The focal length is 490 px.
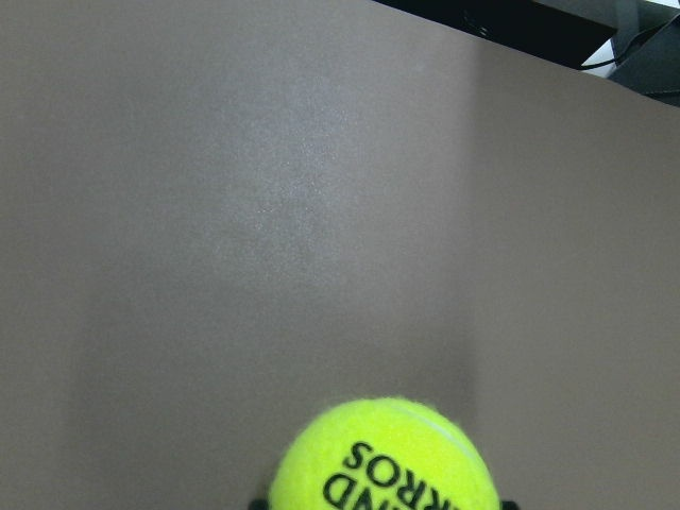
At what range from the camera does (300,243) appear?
0.666 ft

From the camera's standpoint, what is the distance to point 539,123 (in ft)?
0.845

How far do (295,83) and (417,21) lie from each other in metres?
0.080

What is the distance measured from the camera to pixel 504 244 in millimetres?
229

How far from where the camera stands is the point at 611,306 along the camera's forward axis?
0.234 m

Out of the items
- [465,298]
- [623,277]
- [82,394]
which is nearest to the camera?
[82,394]

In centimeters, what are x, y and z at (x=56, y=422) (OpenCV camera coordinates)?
(-9.4, 5.6, 16.2)

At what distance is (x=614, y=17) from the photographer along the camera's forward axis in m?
0.358

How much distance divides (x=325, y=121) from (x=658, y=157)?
7.53 inches

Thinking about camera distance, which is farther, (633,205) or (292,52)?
(633,205)

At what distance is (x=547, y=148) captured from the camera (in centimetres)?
25.4

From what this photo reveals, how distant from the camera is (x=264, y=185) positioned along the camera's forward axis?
0.207 metres

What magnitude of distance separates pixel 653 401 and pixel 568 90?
16.5 cm

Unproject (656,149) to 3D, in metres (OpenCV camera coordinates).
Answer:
(0.178, -0.059, 0.275)

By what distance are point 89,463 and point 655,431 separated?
0.753 ft

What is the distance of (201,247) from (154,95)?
70 mm

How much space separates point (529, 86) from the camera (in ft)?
0.865

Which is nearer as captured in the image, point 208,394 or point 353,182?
point 208,394

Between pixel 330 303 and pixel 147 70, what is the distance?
0.126 metres

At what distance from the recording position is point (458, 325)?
0.210m

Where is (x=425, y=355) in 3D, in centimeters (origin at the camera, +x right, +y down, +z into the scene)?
(3.5, 4.2, 20.2)

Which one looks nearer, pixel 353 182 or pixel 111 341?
pixel 111 341

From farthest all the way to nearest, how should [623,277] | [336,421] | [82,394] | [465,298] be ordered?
1. [623,277]
2. [465,298]
3. [82,394]
4. [336,421]
